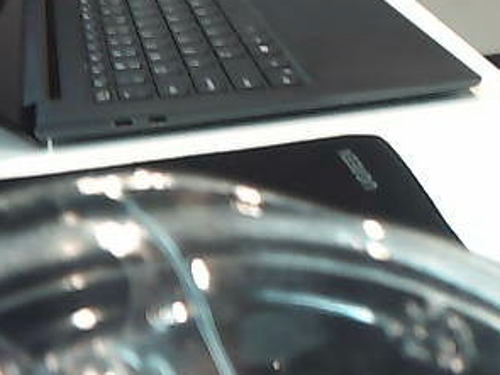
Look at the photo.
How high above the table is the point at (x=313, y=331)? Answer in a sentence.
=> Its height is 0.0 inches.
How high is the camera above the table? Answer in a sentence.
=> The camera is at 6.2 inches.
